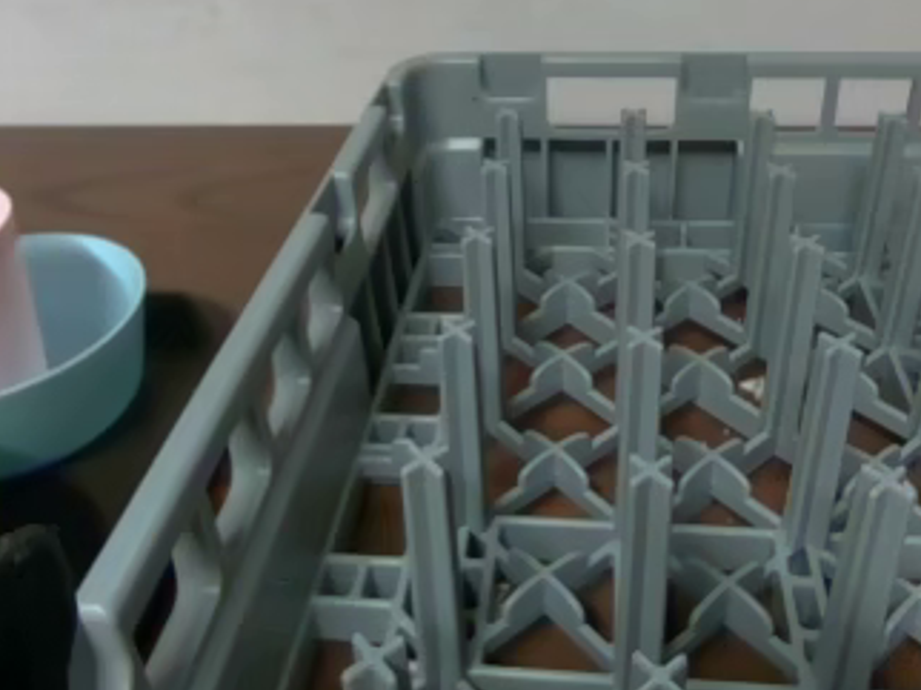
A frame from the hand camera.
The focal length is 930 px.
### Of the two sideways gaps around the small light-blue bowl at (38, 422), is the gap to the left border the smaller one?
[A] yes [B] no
[A] yes

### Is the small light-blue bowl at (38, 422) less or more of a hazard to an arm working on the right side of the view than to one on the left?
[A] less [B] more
[A] less

